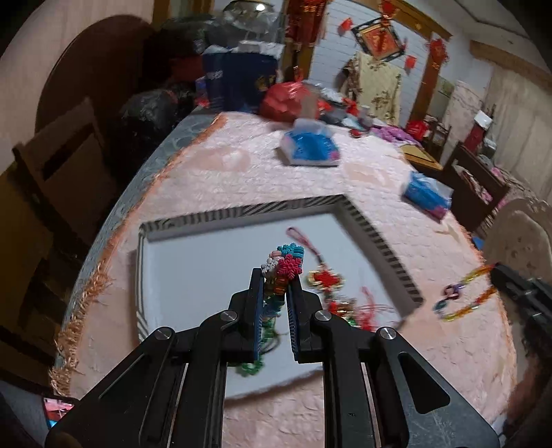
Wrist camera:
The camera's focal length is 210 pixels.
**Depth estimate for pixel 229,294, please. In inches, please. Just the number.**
9.4

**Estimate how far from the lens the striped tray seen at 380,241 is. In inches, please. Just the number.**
11.5

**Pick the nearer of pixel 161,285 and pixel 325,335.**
pixel 325,335

